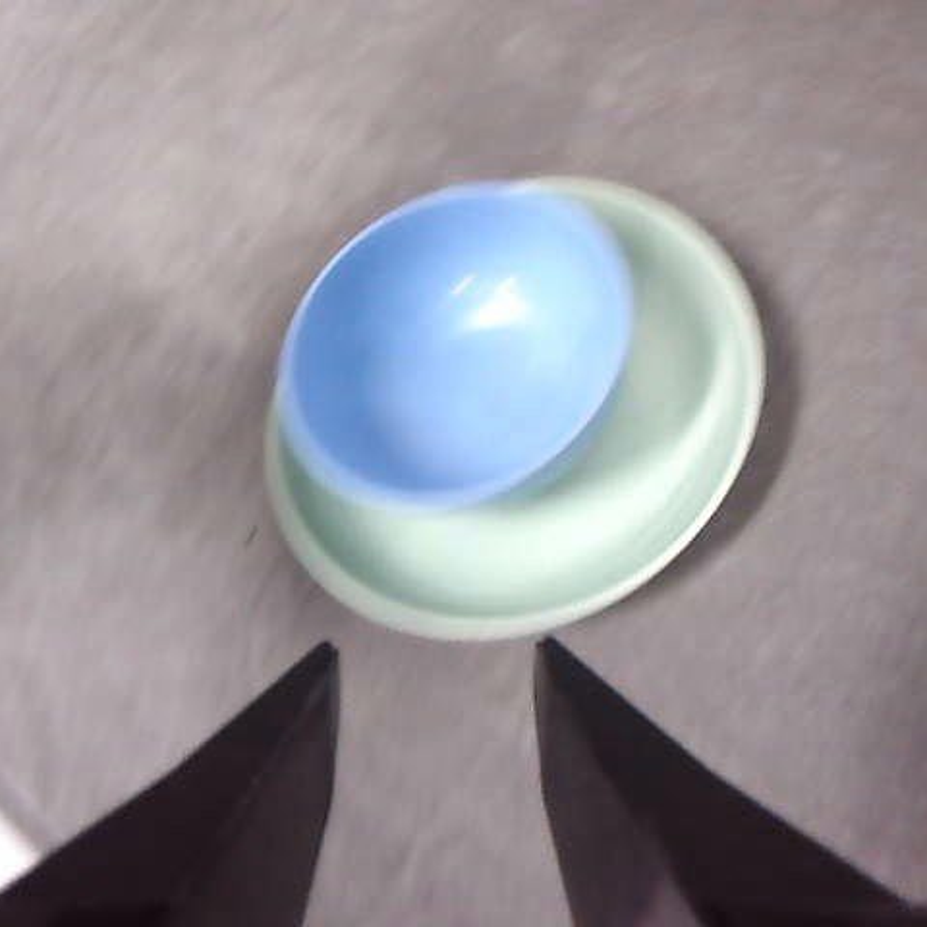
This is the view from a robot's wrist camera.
Operator: For the green plate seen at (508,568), what's the left/right correction for the gripper? Give it in centimetres.
Robot: 2.9 right
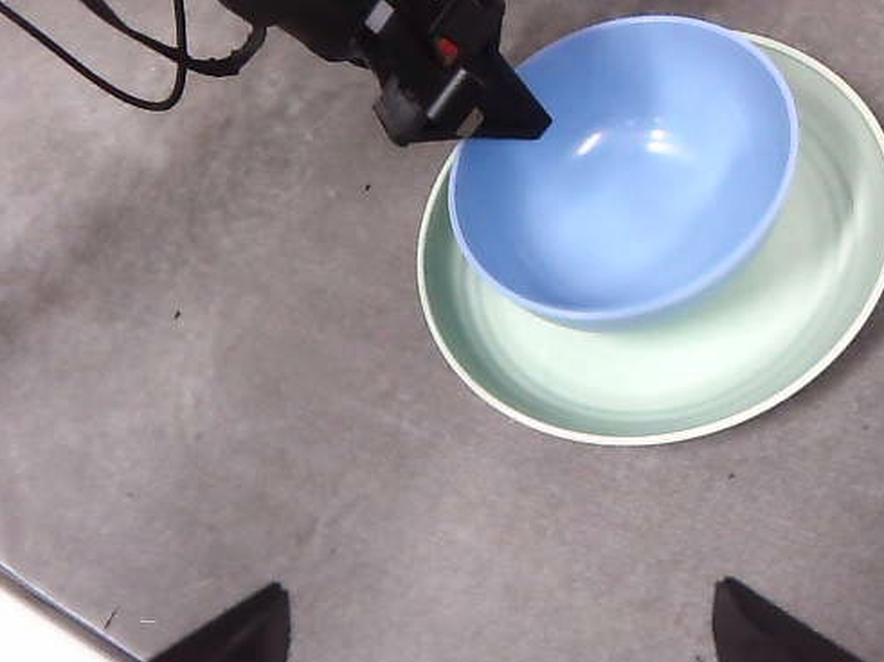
Operator: For the green plate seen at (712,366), what's the left/right correction for the gripper? Give it in centimetres.
Robot: 8.7 right
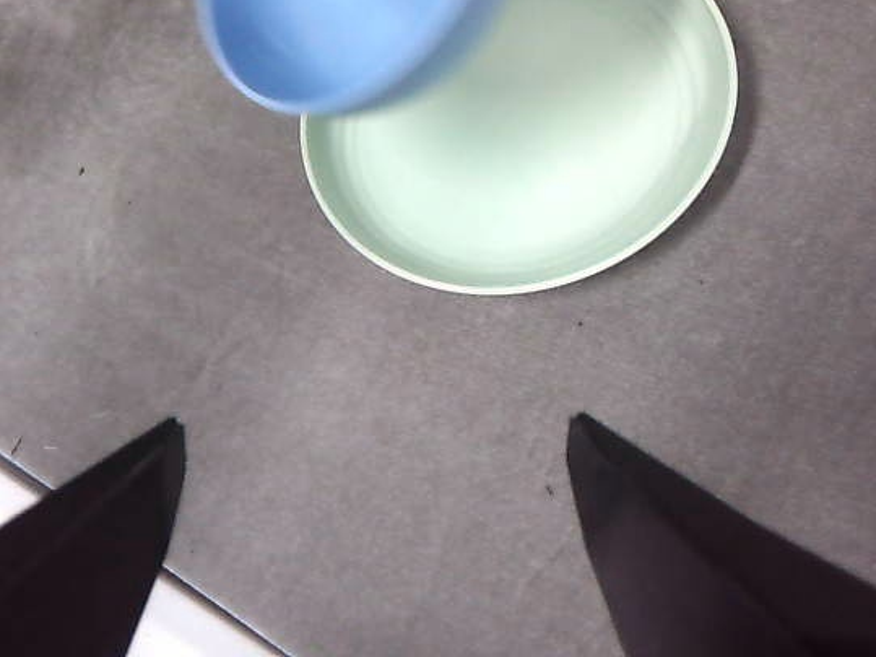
Operator: For the green plate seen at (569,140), what's the left/right correction for the gripper? Give it in centimetres.
Robot: 9.2 right
